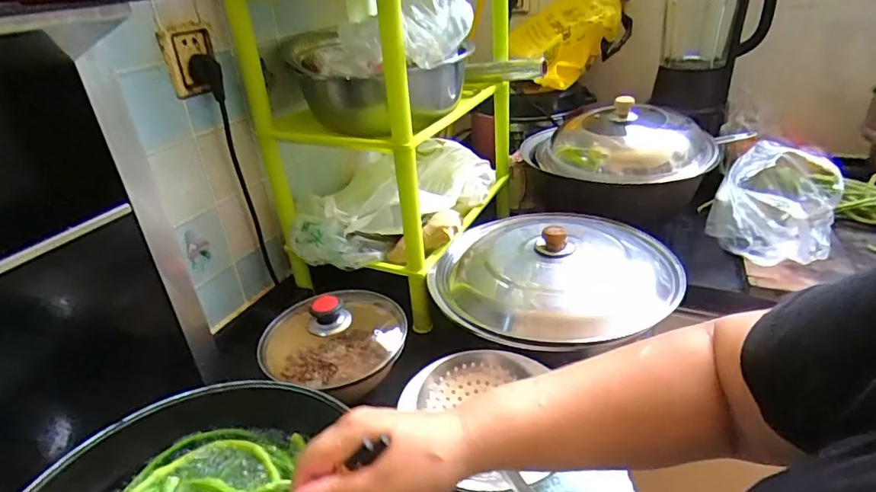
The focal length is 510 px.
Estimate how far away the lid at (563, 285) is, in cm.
71.9
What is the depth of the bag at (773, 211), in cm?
88.9
